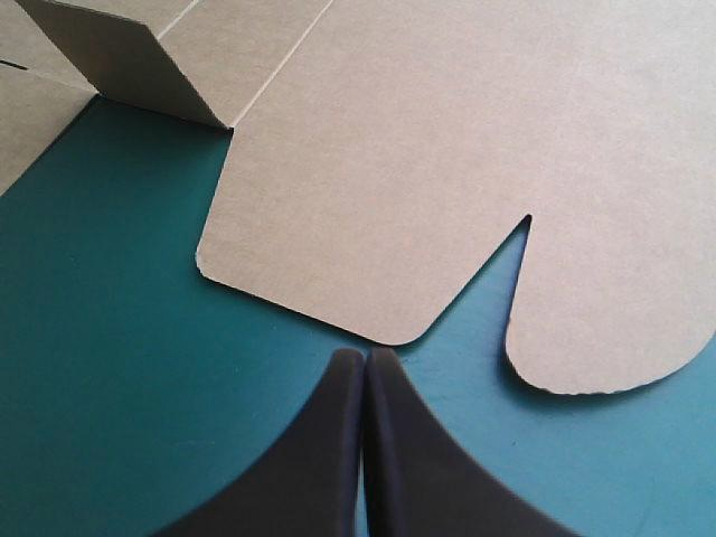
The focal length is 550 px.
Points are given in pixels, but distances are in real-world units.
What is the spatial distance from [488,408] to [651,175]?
0.173 metres

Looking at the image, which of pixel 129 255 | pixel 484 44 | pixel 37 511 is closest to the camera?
pixel 37 511

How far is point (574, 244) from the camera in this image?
29.0 cm

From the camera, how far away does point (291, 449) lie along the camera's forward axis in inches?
3.12

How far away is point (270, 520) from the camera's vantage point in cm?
6.1

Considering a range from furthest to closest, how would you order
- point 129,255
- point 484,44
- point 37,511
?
point 484,44 → point 129,255 → point 37,511

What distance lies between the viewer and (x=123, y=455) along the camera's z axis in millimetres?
233

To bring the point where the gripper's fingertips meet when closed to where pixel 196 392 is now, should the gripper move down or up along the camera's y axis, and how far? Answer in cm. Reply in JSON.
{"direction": "down", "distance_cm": 3.5}

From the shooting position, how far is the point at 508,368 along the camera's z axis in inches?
9.86

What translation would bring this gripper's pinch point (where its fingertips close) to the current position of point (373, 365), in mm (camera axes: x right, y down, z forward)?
(2, -8, -14)

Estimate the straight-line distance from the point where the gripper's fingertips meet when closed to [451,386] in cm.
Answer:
13.4

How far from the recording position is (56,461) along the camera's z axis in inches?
9.12

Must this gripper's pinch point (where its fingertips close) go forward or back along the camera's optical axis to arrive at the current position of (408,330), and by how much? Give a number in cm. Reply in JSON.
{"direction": "forward", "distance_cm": 13.9}

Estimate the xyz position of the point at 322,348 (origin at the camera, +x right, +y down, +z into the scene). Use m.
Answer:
(-0.016, 0.050, 0.258)

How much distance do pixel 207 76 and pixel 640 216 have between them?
0.909 ft

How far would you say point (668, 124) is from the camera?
13.32 inches

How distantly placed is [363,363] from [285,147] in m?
0.239

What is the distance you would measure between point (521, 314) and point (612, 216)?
0.276ft

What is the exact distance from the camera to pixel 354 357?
0.369 feet

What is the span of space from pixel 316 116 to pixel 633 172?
0.189m

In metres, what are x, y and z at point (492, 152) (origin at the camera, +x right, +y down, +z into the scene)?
(0.080, -0.053, 0.326)

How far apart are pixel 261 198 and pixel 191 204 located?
0.038 meters

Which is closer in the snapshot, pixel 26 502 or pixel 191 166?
pixel 26 502

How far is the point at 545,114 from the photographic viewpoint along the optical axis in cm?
34.4

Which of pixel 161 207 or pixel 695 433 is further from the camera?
pixel 161 207

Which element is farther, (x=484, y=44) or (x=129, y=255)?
(x=484, y=44)

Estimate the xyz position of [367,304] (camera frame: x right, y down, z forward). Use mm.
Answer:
(5, 30, 269)
